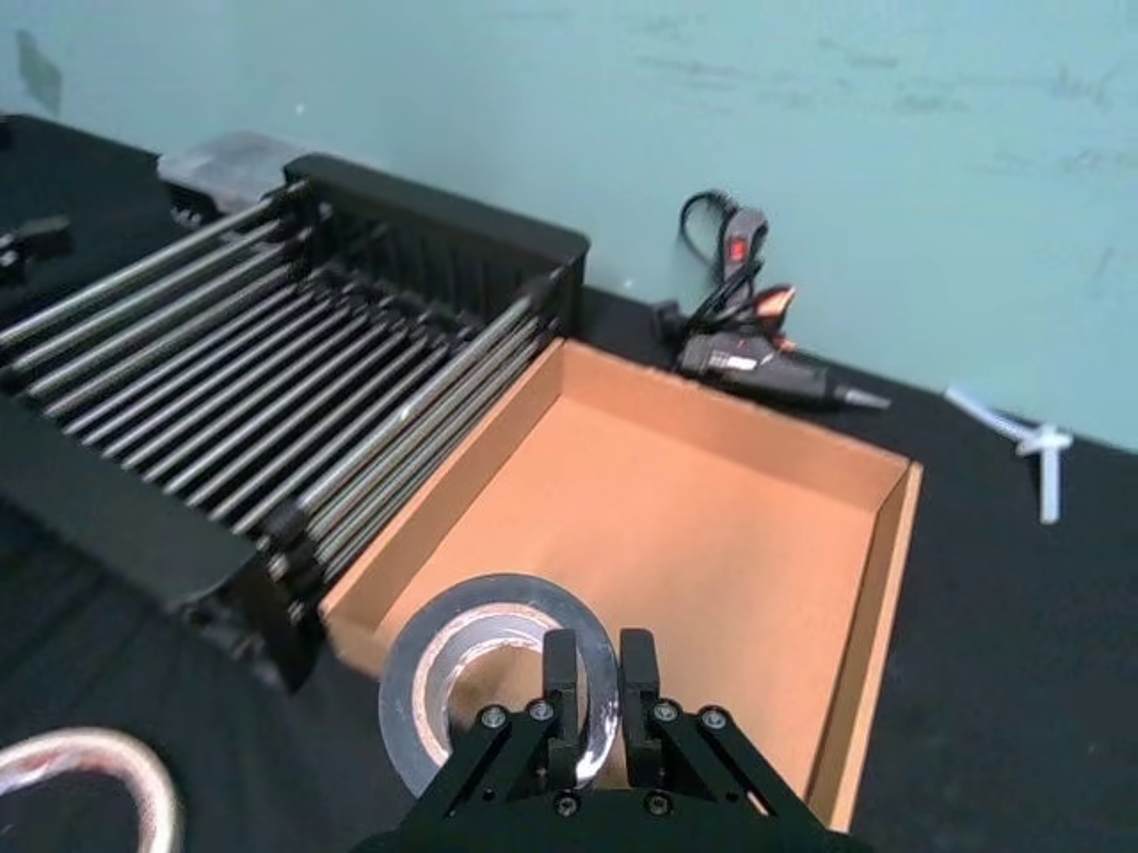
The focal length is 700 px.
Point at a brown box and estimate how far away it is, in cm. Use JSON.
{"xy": [717, 523], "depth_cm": 35.7}
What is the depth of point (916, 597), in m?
0.330
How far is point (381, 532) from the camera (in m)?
0.312
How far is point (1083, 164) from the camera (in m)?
0.330
